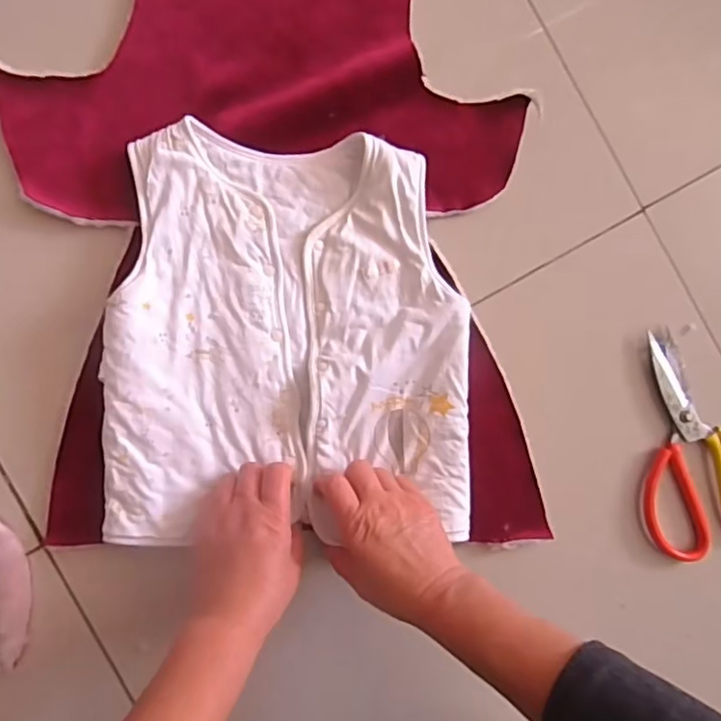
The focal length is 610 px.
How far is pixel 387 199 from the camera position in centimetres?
49.4

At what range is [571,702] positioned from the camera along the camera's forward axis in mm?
347

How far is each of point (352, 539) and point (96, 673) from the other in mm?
249

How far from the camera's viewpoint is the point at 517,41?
0.543 metres

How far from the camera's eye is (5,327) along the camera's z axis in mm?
496

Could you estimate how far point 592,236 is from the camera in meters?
0.542

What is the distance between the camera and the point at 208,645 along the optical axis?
1.240ft

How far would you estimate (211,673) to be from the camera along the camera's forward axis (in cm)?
36.8

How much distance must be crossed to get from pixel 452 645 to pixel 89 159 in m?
0.460

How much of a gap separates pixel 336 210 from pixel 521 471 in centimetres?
27.2

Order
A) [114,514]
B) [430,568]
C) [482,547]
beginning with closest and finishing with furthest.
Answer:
[430,568] < [114,514] < [482,547]

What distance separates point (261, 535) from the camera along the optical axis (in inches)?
16.88

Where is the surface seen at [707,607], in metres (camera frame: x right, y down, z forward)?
(0.306, 0.218, 0.535)

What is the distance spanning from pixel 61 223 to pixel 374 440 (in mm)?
312

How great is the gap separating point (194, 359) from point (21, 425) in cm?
15.4

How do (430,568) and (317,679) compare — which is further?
(317,679)

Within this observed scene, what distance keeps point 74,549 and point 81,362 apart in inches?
6.05

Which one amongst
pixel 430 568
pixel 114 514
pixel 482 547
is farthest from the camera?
pixel 482 547

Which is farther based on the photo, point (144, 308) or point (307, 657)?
point (307, 657)

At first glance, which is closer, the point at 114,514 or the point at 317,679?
the point at 114,514

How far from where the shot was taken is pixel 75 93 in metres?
0.496

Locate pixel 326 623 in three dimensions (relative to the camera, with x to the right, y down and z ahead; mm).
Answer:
(-31, 235, 543)

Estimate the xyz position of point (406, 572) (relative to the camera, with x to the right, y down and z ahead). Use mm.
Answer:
(32, 148, 424)
